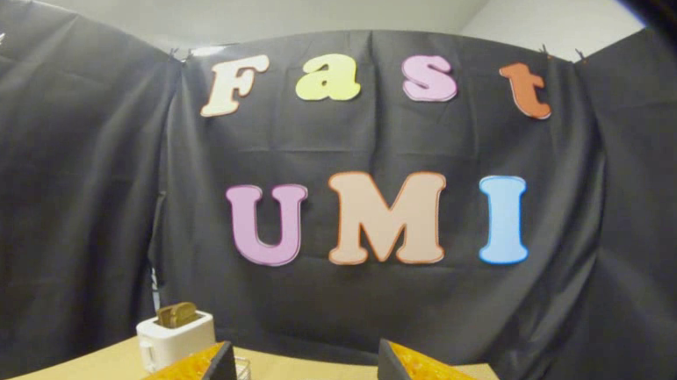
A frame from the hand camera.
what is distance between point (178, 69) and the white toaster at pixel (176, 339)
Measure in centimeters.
144 centimetres

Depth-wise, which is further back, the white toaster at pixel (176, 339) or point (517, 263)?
Point (517, 263)

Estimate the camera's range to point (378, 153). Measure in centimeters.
91 centimetres

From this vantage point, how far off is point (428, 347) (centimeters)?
73 centimetres

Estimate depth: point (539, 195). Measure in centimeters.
77 centimetres

